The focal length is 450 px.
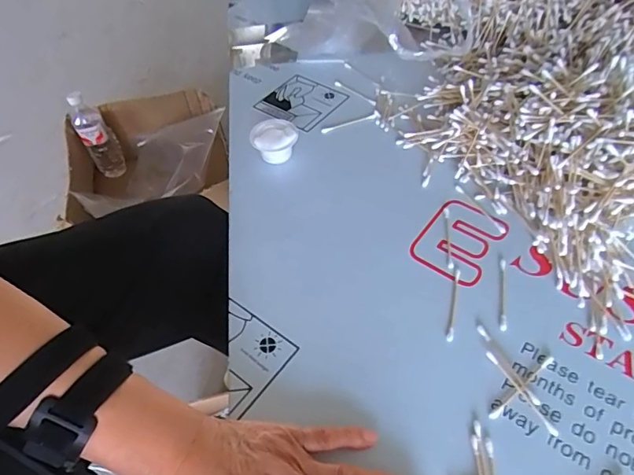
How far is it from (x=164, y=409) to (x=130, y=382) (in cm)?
2.8

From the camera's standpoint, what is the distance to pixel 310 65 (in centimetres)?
63.1

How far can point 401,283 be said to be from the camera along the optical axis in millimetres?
415

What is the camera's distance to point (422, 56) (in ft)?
1.778

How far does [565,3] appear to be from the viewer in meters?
0.553

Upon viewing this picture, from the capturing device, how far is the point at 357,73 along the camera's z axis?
621 millimetres

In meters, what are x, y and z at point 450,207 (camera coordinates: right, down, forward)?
(0.138, -0.031, 0.465)

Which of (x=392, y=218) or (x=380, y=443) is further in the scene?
(x=392, y=218)

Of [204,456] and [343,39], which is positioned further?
[343,39]

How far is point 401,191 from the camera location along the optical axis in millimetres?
484

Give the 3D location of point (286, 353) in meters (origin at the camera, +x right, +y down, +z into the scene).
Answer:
(-0.026, 0.098, 0.380)

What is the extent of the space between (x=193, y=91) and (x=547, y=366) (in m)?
1.041

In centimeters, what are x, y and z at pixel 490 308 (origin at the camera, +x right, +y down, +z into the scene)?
(15.2, 6.2, 39.3)

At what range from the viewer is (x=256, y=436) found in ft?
1.031

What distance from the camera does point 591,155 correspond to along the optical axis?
410 millimetres

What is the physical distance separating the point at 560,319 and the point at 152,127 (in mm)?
1084

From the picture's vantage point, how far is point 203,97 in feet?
3.776

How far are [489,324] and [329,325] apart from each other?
13.6cm

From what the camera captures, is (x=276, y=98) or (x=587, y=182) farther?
(x=276, y=98)

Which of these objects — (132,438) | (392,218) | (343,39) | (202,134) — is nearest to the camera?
(132,438)

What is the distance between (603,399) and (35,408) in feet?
1.292

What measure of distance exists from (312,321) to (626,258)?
0.286m

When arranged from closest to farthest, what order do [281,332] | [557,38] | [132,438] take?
[132,438] < [281,332] < [557,38]
